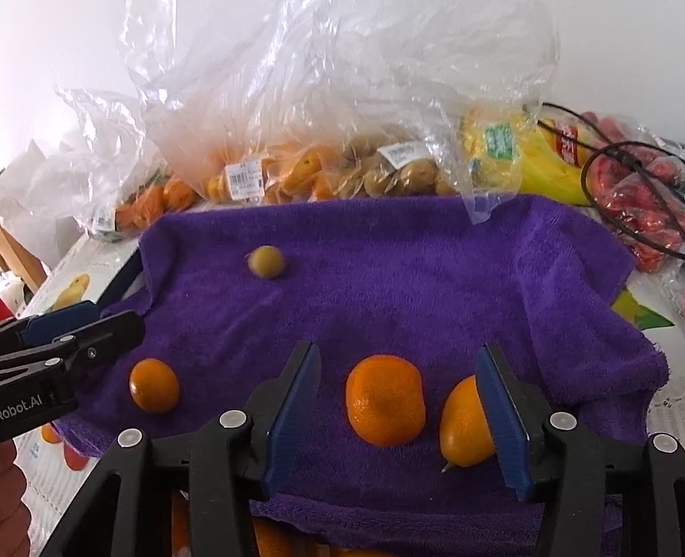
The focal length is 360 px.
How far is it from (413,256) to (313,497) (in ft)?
0.555

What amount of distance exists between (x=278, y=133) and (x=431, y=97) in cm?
13.7

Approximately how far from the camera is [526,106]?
0.198 metres

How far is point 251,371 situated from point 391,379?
98 mm

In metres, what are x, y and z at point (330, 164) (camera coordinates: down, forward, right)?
(-0.104, 0.322, -0.013)

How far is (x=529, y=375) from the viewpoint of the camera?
0.163 metres

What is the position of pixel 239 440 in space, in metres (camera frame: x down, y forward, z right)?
(0.037, 0.075, -0.025)

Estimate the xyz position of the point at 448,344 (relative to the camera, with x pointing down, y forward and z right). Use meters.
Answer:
(0.037, 0.192, 0.058)

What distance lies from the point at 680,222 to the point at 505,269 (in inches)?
5.66

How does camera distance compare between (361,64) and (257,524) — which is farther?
(361,64)

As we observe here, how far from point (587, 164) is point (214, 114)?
1.016 ft

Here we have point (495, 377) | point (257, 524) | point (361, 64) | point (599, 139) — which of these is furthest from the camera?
point (599, 139)

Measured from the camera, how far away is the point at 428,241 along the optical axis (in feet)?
0.825

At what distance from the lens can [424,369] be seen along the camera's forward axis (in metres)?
0.184

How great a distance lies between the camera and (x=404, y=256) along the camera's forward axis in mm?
251

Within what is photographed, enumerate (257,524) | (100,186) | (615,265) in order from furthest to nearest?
(100,186) → (615,265) → (257,524)

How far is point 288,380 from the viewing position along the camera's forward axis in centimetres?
9.6

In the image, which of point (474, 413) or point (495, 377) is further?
point (474, 413)

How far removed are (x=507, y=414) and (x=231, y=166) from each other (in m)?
0.348

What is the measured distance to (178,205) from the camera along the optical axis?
1.281 feet

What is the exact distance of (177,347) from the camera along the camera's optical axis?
23.3 cm

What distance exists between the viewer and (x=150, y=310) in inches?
10.56

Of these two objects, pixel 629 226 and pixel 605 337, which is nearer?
pixel 605 337
